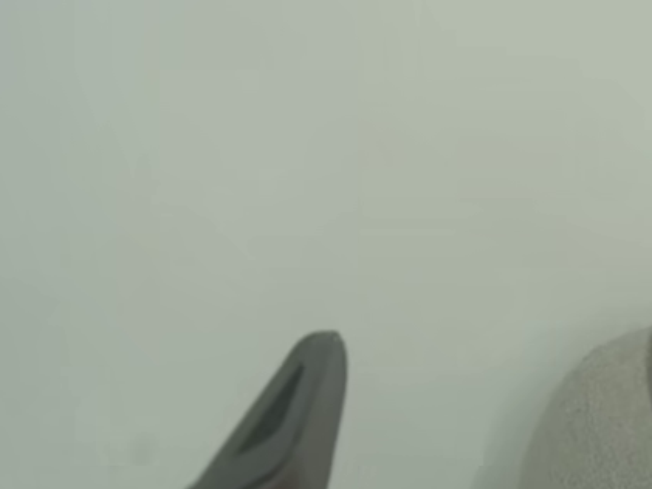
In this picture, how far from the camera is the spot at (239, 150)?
Approximately 472 mm

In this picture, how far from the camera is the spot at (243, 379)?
Approximately 551 mm

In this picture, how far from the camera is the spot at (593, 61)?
Approximately 413 mm

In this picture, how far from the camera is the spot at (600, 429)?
Approximately 359 mm

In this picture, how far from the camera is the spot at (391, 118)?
Approximately 448 mm

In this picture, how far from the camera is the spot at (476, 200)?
Approximately 463 mm

